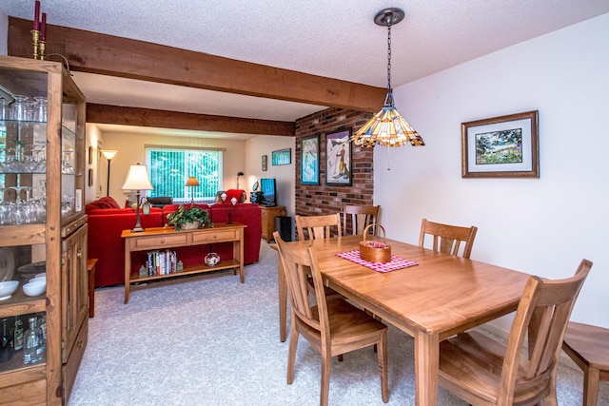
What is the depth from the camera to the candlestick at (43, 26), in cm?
162.4
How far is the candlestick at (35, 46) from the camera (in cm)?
155.0
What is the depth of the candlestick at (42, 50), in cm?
159.8
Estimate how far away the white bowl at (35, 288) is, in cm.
155.3
